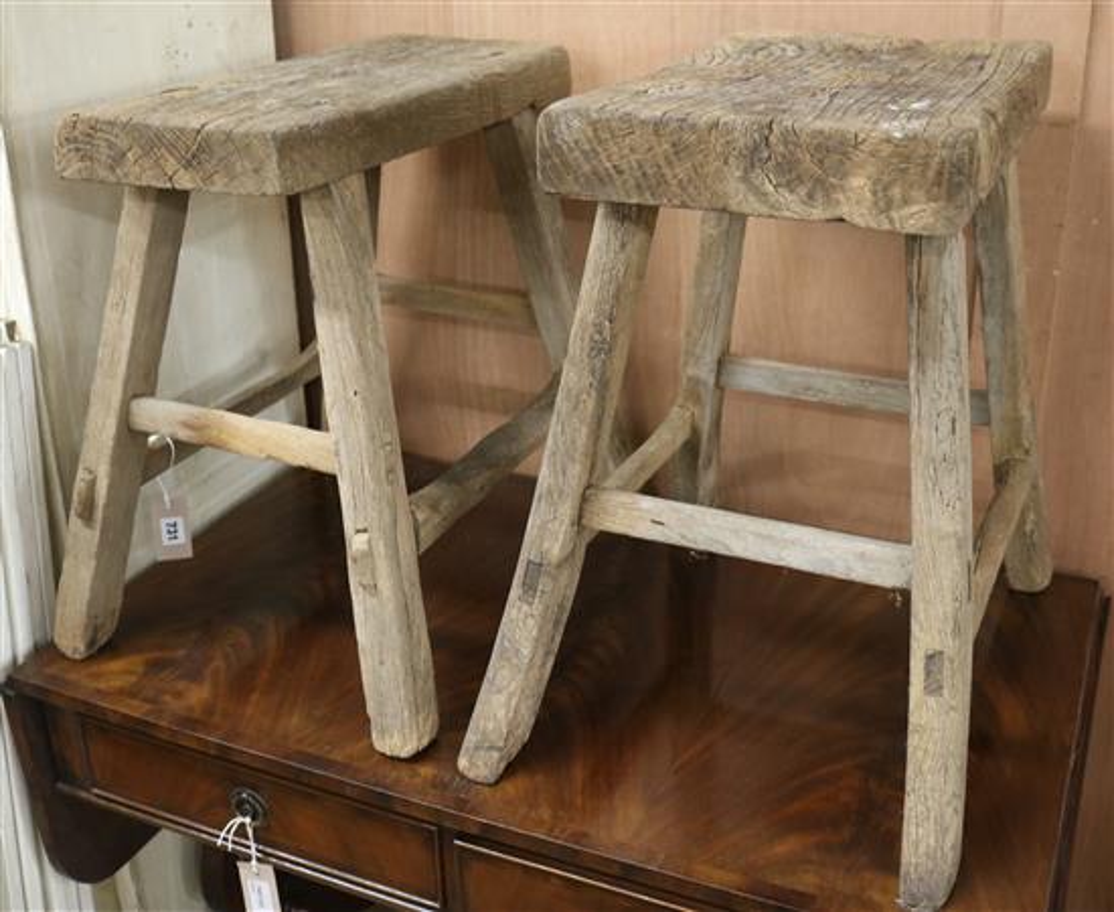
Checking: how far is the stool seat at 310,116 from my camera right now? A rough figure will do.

1.45 metres

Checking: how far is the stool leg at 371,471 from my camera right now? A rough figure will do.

1.51 metres

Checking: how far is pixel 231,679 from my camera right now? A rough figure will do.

1.66 metres

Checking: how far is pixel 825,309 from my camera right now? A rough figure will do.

1.77 metres

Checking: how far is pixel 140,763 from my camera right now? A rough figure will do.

1.65 metres

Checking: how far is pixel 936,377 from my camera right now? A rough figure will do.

1.34 metres

